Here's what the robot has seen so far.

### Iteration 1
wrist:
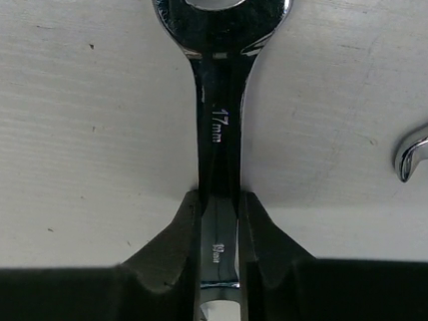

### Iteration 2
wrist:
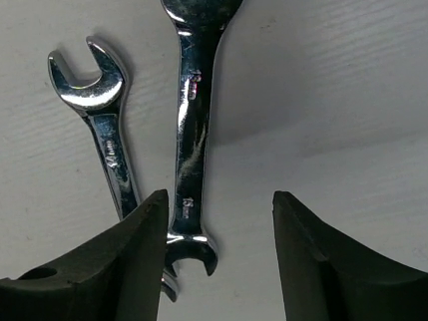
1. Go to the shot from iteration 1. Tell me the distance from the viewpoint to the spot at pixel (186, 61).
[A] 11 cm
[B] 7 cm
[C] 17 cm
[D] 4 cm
[A] 11 cm
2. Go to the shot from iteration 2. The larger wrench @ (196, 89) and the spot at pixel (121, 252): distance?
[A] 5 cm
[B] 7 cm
[B] 7 cm
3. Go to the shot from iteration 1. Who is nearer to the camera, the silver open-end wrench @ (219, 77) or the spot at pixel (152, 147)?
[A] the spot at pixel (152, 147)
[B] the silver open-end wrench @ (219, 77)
[B] the silver open-end wrench @ (219, 77)
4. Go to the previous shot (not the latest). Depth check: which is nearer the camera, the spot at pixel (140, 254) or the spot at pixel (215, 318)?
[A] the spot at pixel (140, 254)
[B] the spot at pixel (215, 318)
[A] the spot at pixel (140, 254)
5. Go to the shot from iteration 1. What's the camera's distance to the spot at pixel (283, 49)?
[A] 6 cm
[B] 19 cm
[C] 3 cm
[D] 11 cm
[D] 11 cm
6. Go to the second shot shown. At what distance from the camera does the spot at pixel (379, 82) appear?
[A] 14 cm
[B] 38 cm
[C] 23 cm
[A] 14 cm
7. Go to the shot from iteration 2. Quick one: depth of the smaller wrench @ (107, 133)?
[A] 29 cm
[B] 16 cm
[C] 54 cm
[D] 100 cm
[B] 16 cm
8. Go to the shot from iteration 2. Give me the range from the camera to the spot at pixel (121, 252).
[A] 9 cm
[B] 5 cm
[A] 9 cm
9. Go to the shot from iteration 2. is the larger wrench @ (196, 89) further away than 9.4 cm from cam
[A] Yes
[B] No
[A] Yes
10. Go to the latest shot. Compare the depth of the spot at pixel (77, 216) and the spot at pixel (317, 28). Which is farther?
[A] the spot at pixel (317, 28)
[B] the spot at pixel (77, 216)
[B] the spot at pixel (77, 216)
